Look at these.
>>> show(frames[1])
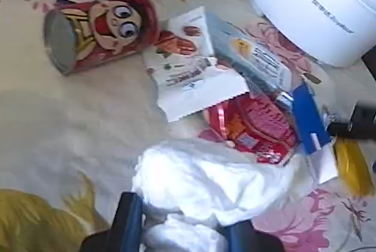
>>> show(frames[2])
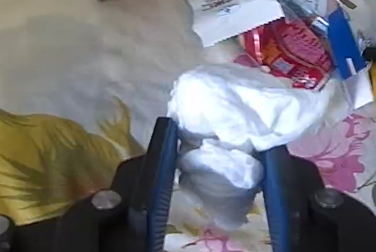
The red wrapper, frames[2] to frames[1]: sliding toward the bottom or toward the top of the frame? toward the bottom
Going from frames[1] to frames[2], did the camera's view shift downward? yes
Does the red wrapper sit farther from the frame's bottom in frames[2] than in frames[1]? yes
